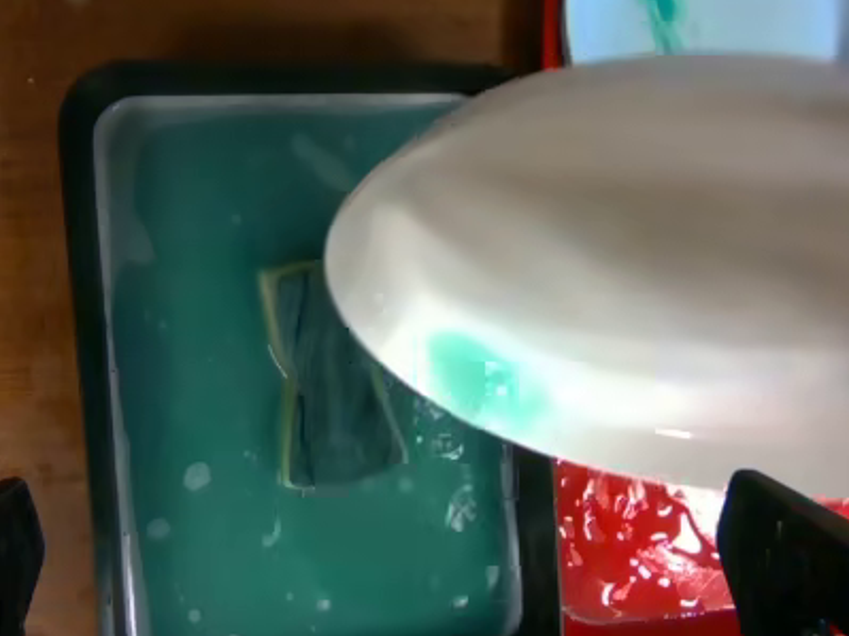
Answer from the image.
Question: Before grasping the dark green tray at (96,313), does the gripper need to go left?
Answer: yes

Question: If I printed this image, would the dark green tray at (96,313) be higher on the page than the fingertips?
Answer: yes

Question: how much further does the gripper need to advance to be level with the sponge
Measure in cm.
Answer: 17.2 centimeters

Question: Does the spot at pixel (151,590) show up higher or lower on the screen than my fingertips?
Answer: lower

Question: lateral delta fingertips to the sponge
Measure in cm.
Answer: 2.3 centimeters to the left

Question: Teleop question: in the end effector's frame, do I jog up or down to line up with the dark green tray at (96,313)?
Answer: down

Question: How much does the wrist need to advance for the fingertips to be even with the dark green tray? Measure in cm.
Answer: 17.3 centimeters

